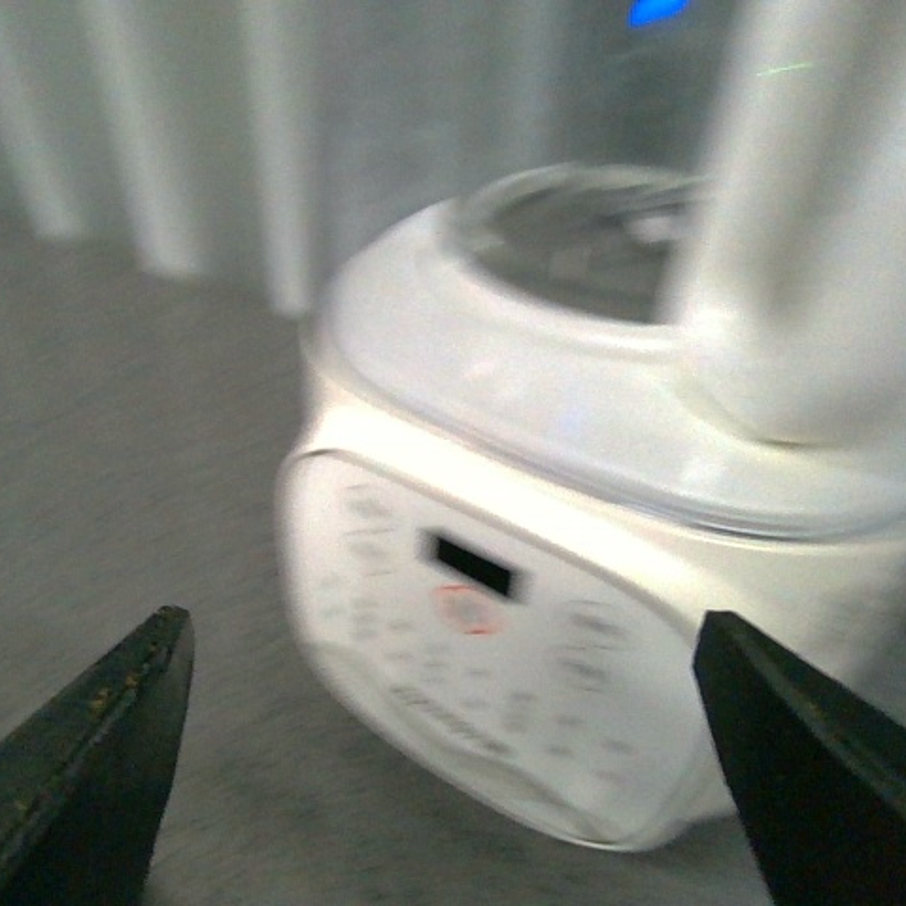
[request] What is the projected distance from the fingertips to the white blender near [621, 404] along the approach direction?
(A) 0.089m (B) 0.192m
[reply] (A)
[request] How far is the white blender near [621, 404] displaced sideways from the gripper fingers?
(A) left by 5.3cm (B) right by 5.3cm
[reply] (B)
